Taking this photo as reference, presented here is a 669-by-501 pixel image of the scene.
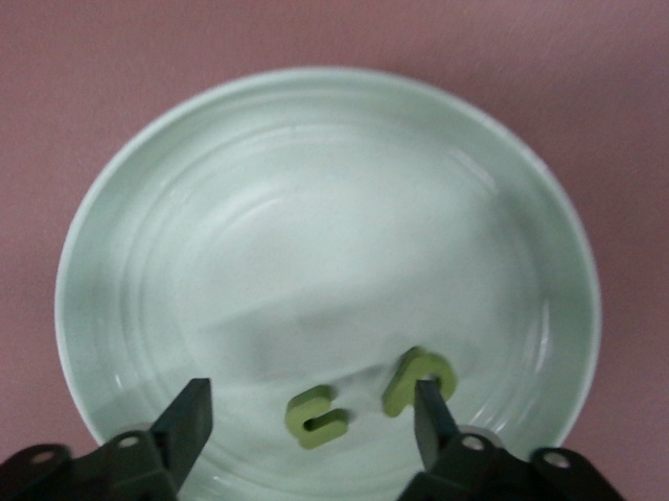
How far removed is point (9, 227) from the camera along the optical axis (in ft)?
0.54

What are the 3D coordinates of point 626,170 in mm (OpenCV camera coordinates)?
(114, -33, 158)

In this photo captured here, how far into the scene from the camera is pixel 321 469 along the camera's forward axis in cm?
19.0

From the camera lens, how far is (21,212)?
16.3 cm

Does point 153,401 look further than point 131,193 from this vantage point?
Yes

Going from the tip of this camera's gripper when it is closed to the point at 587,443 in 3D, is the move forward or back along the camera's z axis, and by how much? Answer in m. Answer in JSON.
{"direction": "forward", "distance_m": 0.029}

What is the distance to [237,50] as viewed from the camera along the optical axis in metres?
0.15

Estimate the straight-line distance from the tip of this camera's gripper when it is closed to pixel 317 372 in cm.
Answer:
1.7

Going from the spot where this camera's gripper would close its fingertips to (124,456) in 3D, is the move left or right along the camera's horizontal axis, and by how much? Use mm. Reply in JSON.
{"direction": "left", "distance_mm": 44}

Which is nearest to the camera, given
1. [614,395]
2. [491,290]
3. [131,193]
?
[131,193]

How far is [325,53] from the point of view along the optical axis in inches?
5.77

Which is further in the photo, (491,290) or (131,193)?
(491,290)

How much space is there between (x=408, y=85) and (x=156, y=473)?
0.12 metres

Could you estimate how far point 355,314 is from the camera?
170 mm

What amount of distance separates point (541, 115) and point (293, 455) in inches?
7.11

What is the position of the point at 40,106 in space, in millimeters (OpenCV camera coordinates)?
(-112, -56, 152)

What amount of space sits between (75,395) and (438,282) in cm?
14.9

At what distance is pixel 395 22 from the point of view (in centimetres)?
14.4

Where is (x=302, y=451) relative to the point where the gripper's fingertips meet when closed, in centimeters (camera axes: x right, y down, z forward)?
(-0.6, 3.0, 2.4)

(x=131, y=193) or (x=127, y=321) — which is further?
(x=127, y=321)

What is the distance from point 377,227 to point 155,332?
103mm

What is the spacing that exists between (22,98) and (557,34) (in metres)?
0.20

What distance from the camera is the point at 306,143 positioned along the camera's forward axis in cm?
14.8

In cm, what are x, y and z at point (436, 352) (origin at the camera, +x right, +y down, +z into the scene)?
(4.2, 4.2, 17.3)

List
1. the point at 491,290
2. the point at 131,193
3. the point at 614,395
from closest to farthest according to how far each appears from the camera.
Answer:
the point at 131,193, the point at 491,290, the point at 614,395

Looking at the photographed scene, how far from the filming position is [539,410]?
16.2cm
